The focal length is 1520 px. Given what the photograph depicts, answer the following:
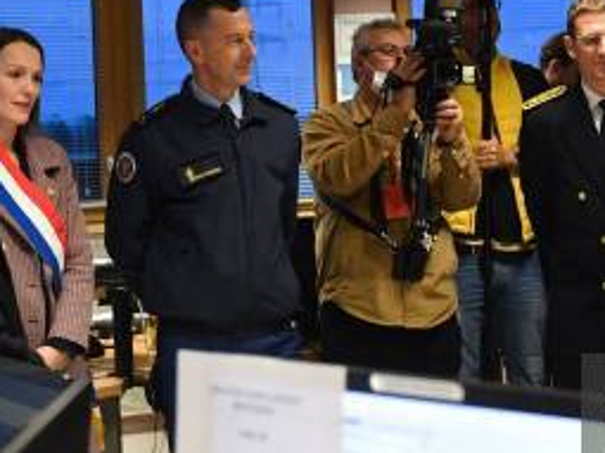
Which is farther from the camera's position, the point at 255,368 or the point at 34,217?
the point at 34,217

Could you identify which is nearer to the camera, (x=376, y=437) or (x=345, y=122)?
(x=376, y=437)

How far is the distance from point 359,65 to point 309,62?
4784mm

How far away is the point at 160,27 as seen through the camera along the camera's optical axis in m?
8.97

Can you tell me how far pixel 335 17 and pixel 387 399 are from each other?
25.5ft

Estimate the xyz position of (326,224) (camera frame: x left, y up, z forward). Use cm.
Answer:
(-6, 1, 410)

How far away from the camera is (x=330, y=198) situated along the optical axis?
13.2ft

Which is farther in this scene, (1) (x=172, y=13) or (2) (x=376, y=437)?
(1) (x=172, y=13)

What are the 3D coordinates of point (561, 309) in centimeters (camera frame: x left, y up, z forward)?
(-71, -23, 411)

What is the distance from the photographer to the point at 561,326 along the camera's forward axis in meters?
4.10

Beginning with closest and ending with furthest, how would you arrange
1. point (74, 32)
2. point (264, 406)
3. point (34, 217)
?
point (264, 406)
point (34, 217)
point (74, 32)

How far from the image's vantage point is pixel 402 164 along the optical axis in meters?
3.97

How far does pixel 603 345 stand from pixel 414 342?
1.70 feet

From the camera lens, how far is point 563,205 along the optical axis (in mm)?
4090

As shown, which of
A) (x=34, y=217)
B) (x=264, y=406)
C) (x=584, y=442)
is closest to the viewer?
(x=584, y=442)

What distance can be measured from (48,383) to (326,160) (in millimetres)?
2408

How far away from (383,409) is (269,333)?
2.70 metres

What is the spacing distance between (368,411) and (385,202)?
8.97ft

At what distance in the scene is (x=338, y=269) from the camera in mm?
4051

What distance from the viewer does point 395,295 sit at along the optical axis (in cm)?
397

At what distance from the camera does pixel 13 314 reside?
243 cm

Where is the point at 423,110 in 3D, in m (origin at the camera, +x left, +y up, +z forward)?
(-0.31, 0.30, 3.92)

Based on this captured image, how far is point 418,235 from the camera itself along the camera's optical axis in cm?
393
